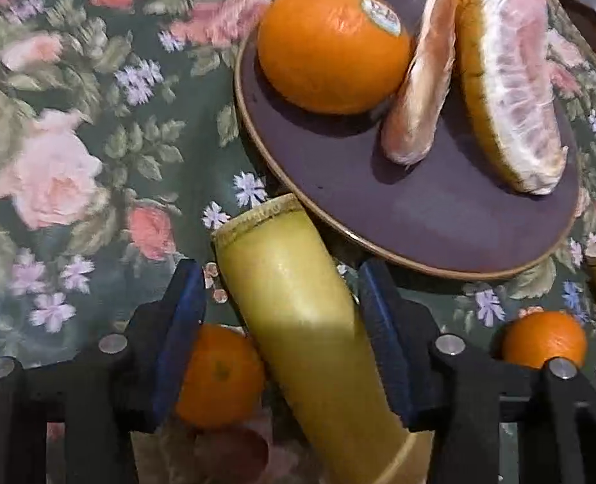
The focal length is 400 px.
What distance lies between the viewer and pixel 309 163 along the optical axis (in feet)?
0.521

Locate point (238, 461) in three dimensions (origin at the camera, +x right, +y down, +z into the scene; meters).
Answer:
(-0.019, 0.077, 0.121)

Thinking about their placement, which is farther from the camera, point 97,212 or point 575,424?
point 97,212

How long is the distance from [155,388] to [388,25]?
0.477ft

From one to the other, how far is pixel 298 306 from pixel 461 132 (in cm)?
13.8

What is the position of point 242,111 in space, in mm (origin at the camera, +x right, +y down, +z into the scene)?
(-23, -53, 153)

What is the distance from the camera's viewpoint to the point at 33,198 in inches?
4.89

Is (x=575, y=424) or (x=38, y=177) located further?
(x=38, y=177)

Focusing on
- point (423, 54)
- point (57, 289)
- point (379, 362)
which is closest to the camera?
point (379, 362)

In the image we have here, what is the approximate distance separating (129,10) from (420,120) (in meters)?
0.168

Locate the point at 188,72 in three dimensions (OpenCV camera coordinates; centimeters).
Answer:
(-5.2, -7.8, 16.8)

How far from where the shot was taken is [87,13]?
164mm

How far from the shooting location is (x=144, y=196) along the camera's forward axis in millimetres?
140

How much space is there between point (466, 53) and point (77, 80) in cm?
18.4

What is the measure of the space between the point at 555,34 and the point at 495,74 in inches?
9.85

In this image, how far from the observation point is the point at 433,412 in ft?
0.231

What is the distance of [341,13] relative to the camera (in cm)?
13.0

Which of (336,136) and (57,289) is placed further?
(336,136)

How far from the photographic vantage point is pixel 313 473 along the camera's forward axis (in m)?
0.125

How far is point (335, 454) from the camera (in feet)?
0.367

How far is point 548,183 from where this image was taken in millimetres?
167

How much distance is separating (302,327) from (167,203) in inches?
2.68

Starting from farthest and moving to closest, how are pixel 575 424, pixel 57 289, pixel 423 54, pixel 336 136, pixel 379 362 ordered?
pixel 336 136 > pixel 423 54 > pixel 57 289 > pixel 379 362 > pixel 575 424
